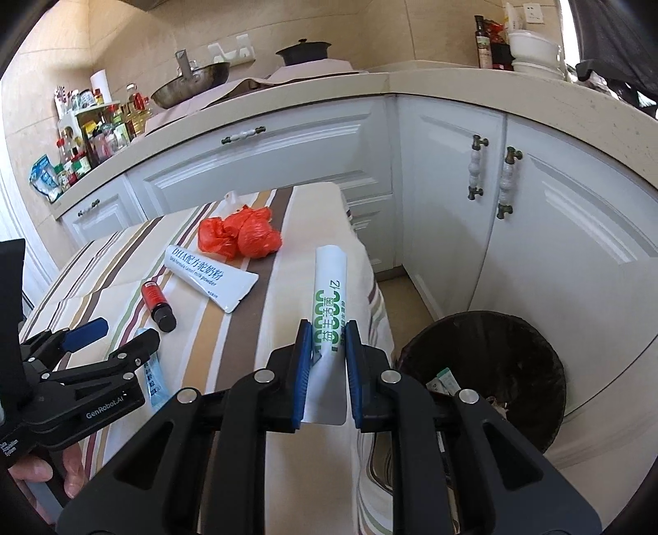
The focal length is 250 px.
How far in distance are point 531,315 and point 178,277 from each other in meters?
0.515

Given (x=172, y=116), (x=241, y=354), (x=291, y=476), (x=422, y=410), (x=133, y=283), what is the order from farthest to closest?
(x=172, y=116) > (x=133, y=283) > (x=241, y=354) > (x=291, y=476) > (x=422, y=410)

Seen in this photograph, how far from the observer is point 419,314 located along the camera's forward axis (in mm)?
864

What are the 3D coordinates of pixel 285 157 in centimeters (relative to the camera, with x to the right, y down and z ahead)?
(-11.7, -29.1, 62.9)

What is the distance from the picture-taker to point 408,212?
2.518ft

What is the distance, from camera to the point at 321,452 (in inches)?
4.39

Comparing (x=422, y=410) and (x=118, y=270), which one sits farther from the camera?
(x=118, y=270)

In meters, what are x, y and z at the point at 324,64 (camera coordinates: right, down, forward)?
(-0.014, -0.624, 0.607)

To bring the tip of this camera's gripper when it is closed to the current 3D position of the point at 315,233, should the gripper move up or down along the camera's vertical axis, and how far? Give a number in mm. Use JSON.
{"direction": "up", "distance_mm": 71}

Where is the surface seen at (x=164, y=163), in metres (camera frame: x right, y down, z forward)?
(-0.457, -0.282, 0.555)

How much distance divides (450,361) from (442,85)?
1.601ft

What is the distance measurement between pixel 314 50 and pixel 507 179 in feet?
2.508

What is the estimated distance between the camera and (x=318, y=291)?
0.431ft

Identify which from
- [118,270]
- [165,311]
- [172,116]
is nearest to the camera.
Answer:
[165,311]

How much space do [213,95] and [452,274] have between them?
80.4cm

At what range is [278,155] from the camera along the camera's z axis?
62.3 centimetres

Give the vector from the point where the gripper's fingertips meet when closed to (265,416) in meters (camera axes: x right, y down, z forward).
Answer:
(-0.020, 0.008, -0.065)

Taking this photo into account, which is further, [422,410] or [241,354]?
[241,354]

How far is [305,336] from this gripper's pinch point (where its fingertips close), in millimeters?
25

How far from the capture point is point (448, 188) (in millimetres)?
492

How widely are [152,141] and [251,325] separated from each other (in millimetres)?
634

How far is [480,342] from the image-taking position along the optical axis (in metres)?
0.352

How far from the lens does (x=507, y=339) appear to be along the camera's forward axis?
328 millimetres

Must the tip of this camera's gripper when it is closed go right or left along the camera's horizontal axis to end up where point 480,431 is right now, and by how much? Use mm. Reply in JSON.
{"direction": "right", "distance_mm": 40}

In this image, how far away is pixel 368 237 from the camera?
85.6cm

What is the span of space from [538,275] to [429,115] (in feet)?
1.315

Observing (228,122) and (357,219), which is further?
(357,219)
